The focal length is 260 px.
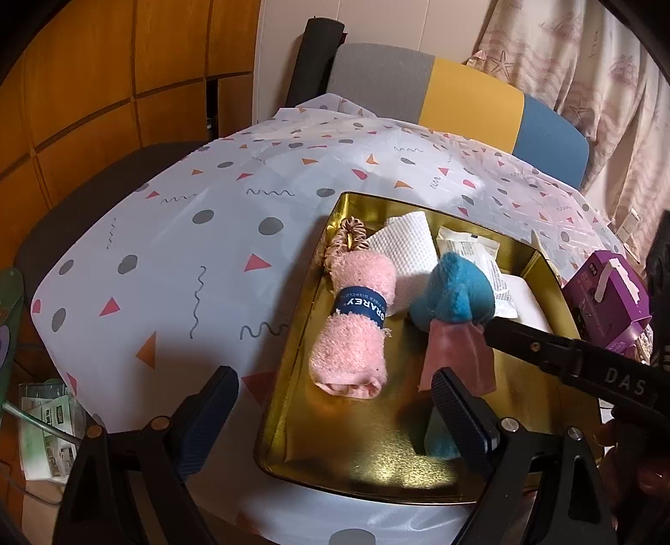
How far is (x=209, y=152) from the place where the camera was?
496 millimetres

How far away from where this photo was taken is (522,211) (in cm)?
53.1

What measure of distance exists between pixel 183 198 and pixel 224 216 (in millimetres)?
107

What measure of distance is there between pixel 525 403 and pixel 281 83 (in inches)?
60.66

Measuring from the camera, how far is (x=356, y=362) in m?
0.157

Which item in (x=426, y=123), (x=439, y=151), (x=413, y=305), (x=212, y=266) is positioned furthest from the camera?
(x=426, y=123)

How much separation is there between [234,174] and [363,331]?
367 millimetres

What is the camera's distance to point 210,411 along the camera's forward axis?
0.254ft

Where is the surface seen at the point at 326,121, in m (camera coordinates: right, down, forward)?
(-0.025, -0.469, 0.715)

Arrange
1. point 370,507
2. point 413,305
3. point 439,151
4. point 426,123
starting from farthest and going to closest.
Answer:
point 426,123 > point 439,151 > point 413,305 > point 370,507

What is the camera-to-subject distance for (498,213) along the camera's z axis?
45.7 centimetres

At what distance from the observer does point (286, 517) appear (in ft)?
0.361

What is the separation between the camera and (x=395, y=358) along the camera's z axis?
203mm

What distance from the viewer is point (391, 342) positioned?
21.4 centimetres

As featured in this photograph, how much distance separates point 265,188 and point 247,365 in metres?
0.270

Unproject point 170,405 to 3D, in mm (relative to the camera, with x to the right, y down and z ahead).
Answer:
(-125, 97, 149)

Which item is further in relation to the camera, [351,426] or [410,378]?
[410,378]

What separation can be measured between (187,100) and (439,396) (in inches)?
46.97

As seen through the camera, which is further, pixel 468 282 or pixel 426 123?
pixel 426 123

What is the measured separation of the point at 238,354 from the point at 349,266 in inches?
4.58

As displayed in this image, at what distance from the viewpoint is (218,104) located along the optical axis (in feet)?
3.068

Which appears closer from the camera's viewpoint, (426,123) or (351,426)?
(351,426)

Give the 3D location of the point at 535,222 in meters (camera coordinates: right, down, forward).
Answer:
(0.494, -0.137, 0.500)
